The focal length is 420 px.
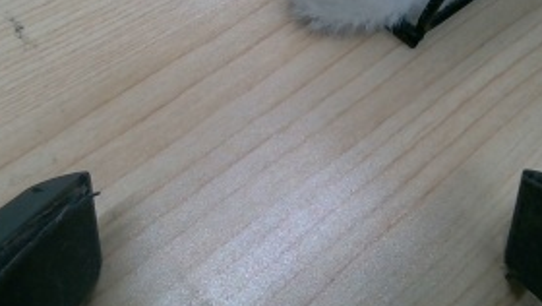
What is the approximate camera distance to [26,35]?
125 mm

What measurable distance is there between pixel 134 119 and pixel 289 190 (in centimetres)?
4.6

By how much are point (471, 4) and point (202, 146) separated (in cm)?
9.5

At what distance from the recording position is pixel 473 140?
0.111 m

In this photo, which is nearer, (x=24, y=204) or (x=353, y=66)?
(x=24, y=204)

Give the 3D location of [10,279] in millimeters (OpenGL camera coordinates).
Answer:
(-36, -18, -57)

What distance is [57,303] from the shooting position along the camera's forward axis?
0.223 ft

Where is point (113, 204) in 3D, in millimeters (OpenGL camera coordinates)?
(-39, -13, -101)

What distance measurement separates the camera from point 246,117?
113 mm

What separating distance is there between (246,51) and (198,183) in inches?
1.71

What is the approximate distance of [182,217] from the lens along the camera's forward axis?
3.94 inches

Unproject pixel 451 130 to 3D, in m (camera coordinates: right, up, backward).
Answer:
(0.048, 0.006, -0.112)

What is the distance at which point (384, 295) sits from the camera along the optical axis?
0.093 meters

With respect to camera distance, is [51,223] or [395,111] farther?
[395,111]

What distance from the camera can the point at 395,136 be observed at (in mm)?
111

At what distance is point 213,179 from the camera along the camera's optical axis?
0.105m

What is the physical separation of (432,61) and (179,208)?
8.3 cm

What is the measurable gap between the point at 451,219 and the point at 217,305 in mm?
58

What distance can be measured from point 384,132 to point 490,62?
41 mm

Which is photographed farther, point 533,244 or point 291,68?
point 291,68

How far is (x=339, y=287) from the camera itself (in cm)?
9.3
